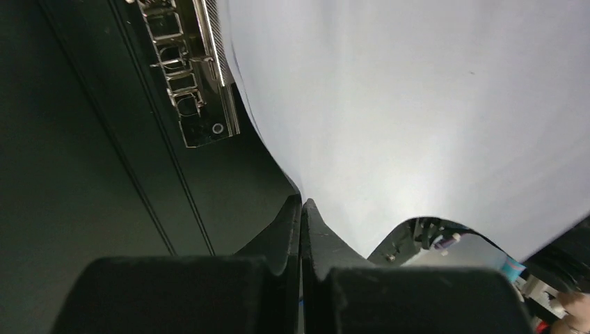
Input: Check whether the distance from the camera to point (394, 235) exceeds 15 centimetres. Reply YES or NO.
Output: YES
Input: Tell me the distance from the viewpoint to point (380, 50). Answer in centimeters.
Output: about 15.8 centimetres
Input: How far away from the viewer does point (296, 196) sit? Answer in centimeters.
Output: about 14.5 centimetres
Input: From the camera's point of view, which is nearer: point (274, 250) or point (170, 134)?
Output: point (274, 250)
